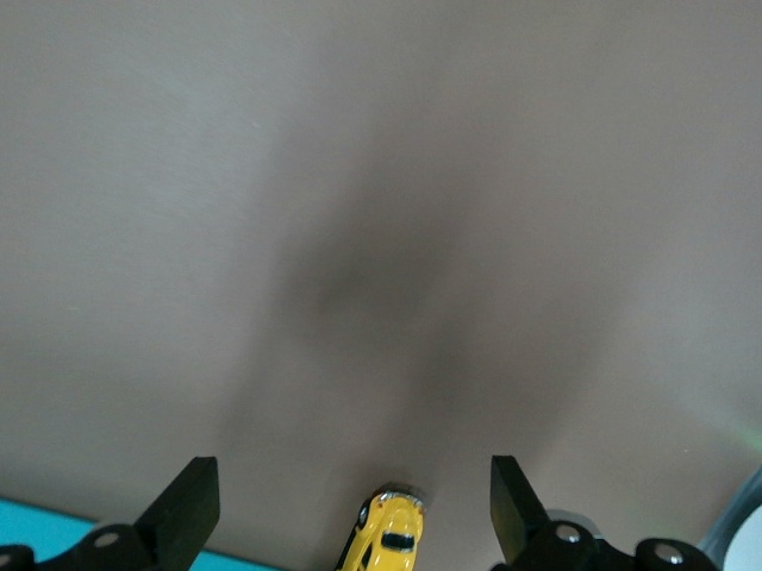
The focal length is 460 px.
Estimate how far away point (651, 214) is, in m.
0.334
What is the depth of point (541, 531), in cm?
10.8
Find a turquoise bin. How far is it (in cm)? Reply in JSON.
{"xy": [36, 527], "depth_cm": 27.9}
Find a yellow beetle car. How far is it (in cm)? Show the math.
Pixel: (387, 538)
Endpoints: (356, 524), (418, 539)
Apparent size = sqrt((418 - 356)^2 + (539 - 524)^2) = 64 px
Actual size ≈ 4.7 cm
Distance from the camera = focal length * actual size / apparent size = 460 * 4.7 / 64 = 33.8 cm
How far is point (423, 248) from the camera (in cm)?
30.2
